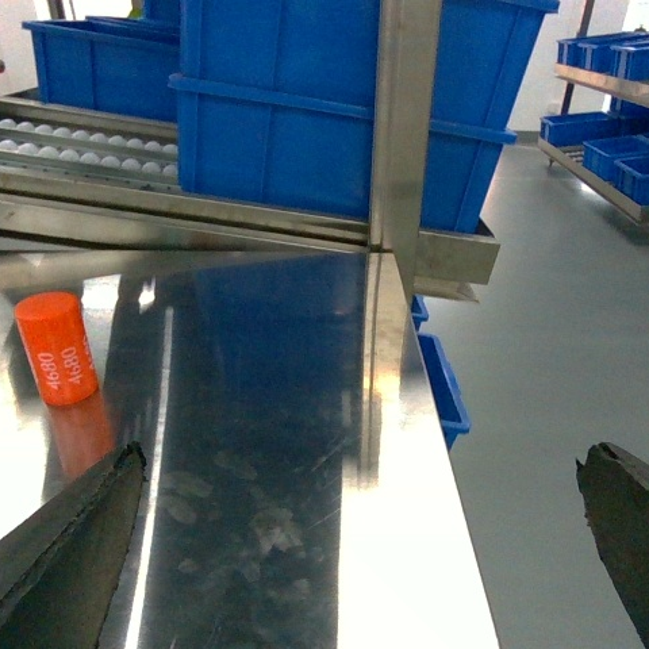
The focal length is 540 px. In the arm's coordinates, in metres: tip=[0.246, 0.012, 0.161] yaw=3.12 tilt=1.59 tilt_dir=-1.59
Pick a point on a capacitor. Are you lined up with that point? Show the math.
Capacitor: at (58, 346)
Where the gripper would land if lowered straight down: below the picture
Error right in the picture ≈ -0.207 m
Error up in the picture ≈ 0.282 m
Picture right, in the arm's axes = (cos(yaw), sin(yaw)) = (cos(3.12), sin(3.12)) = (-1.000, 0.022)
Picture up, in the arm's axes = (-sin(yaw), cos(yaw)) = (-0.022, -1.000)
Move = error right * picture right + error up * picture up = -0.207 * (-1.000, 0.022) + 0.282 * (-0.022, -1.000) = (0.201, -0.287) m
New position = tip + move = (0.246, 0.012) + (0.201, -0.287) = (0.447, -0.275) m
Distance to move = sqrt(0.201^2 + (-0.287)^2) = 0.350 m
Lined up (within 0.02 m)? 0.350 >= 0.02, so no
